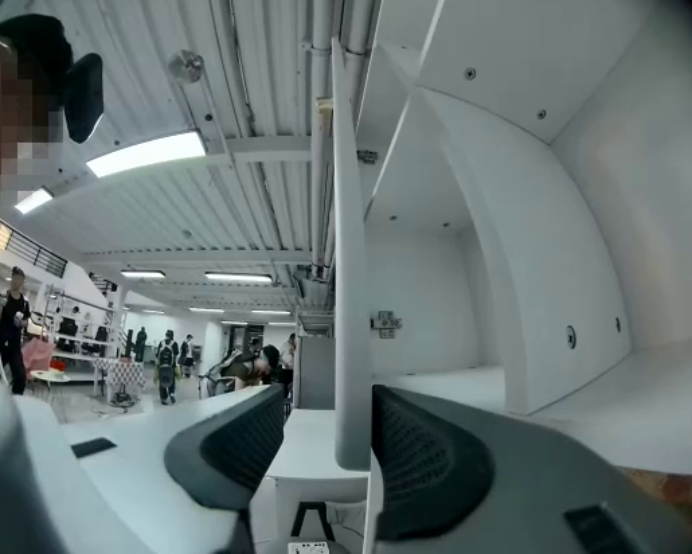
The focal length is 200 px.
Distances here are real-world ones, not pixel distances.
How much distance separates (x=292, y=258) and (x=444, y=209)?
2.965 metres

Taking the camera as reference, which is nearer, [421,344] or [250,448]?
[250,448]

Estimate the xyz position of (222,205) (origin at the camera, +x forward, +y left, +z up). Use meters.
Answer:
(2.088, 1.431, 0.869)

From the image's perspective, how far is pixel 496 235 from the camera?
104 millimetres

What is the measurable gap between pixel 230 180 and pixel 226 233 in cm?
105.8

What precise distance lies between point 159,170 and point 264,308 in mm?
2992

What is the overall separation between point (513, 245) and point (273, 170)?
208.2 cm

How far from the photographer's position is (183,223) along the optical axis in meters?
2.294

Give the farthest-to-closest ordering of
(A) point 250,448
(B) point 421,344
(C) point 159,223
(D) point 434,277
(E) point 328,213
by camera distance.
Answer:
(C) point 159,223 → (E) point 328,213 → (D) point 434,277 → (B) point 421,344 → (A) point 250,448

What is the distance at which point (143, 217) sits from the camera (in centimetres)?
198.8

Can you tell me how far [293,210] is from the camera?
2341 mm

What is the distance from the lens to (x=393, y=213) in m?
0.401

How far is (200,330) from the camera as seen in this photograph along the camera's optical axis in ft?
11.828

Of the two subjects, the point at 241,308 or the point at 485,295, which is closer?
the point at 485,295

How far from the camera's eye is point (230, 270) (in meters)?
3.341

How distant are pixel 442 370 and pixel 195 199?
271.9 centimetres

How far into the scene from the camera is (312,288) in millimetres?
3833

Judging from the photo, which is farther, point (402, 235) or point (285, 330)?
point (285, 330)

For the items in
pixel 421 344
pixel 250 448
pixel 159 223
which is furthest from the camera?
pixel 159 223

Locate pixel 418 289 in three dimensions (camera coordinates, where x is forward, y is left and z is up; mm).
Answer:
(395, -144, -24)

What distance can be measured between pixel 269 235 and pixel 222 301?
6.771 ft

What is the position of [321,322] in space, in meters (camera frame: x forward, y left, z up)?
(3.222, 0.387, -0.729)

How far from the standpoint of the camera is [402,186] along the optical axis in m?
0.335
